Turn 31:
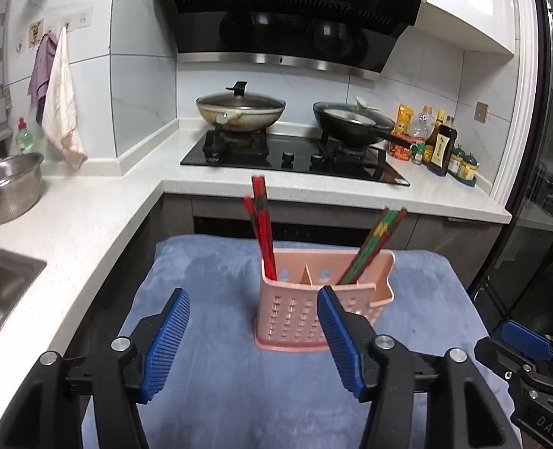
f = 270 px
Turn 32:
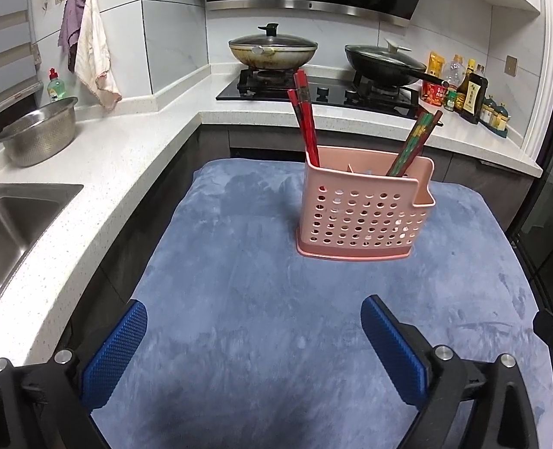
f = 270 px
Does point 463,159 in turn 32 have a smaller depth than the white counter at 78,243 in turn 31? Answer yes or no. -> no
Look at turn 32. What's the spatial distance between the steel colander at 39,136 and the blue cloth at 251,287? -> 0.617 metres
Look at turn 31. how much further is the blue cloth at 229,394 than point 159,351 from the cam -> 0.221 metres
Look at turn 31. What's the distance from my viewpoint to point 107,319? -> 0.417 metres
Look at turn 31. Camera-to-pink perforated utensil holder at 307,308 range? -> 0.312 metres
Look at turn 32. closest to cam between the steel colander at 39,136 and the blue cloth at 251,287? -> the blue cloth
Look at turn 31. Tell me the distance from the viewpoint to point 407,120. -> 1.120 metres
